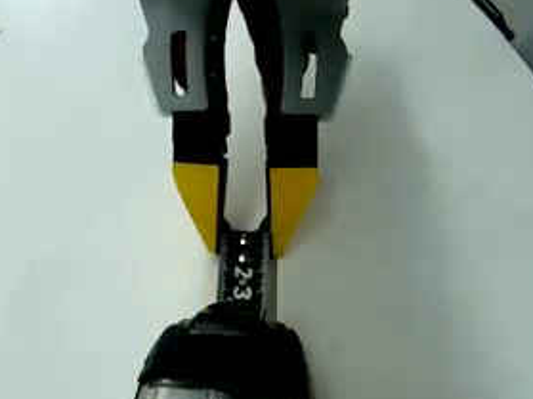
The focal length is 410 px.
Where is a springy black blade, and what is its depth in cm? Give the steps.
Pixel: (247, 264)
Edge pixels: (220, 270), (274, 270)
Size in pixels = 274 - 220 = 54 px
Physical size ≈ 2.5 cm
Distance = focal length * physical size / size in pixels = 410 * 2.5 / 54 = 19.0 cm
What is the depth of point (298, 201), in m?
0.176
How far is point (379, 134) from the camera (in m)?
0.242
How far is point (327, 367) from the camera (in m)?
0.165
